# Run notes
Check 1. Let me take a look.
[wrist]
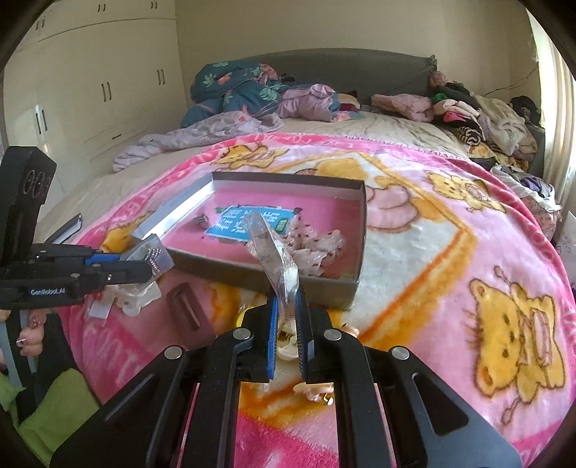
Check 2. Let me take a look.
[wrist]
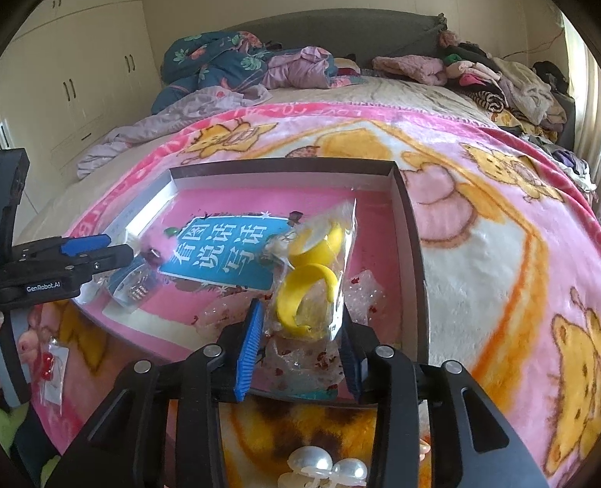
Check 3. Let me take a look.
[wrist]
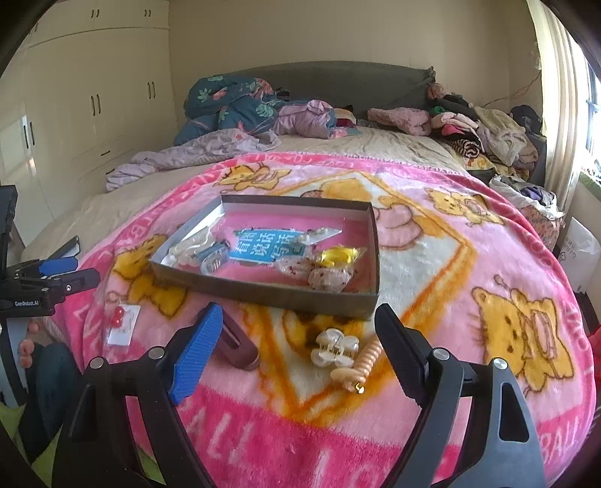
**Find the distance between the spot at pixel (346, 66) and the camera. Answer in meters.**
1.548 m

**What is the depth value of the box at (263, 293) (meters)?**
0.246 m

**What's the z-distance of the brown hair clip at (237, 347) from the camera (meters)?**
0.208 m

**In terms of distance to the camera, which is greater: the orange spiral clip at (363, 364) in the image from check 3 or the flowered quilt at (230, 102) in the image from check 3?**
the flowered quilt

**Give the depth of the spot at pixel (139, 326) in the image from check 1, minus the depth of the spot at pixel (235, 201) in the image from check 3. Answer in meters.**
-0.251 m

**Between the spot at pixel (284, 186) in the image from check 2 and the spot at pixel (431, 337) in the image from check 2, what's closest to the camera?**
the spot at pixel (431, 337) in the image from check 2

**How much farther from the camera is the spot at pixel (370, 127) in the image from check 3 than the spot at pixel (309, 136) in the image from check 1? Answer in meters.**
0.822 m

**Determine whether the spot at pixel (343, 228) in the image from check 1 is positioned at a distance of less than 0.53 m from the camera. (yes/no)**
yes

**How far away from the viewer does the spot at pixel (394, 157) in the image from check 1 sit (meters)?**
0.545 m

